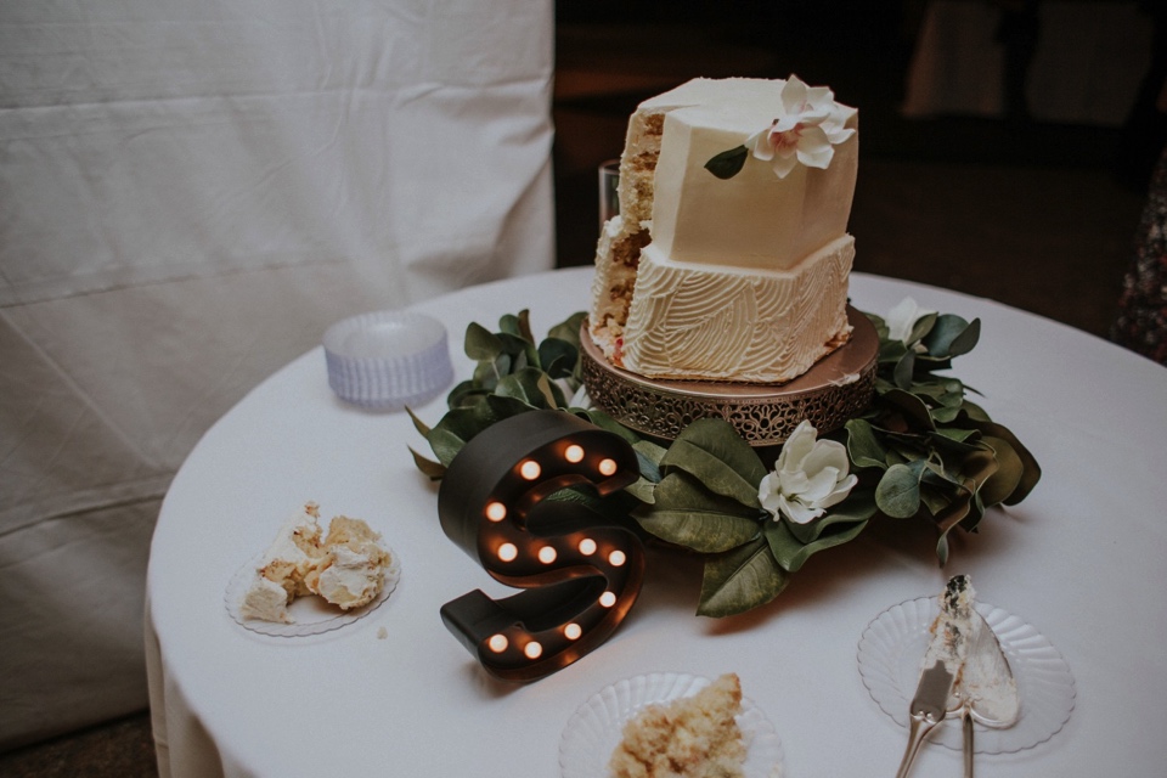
depth of the clear glass plate at (1019, 648)
Report lengths in inches. Round it. Answer in a sentence.
From the viewpoint of this photo, the clear glass plate at (1019, 648) is 32 in away.
Give the 3D distance separating the gold cake stand at (740, 400) and the clear glass plate at (1019, 648). Report lengths in inches. Round it. Answer in a sentence.
A straight line from the gold cake stand at (740, 400) to the clear glass plate at (1019, 648) would be 11 in long.
Which is nearer to us in this shot, the point at (1117, 392) or the frosted cake piece at (729, 234)? Answer in a sentence.
Between the point at (1117, 392) and the frosted cake piece at (729, 234), the one that comes first in depth is the frosted cake piece at (729, 234).
Range to the green leaf garland at (726, 472)? Report lengths in inches. Round it. Answer in a sentence.
The camera depth at the green leaf garland at (726, 472) is 34 in.
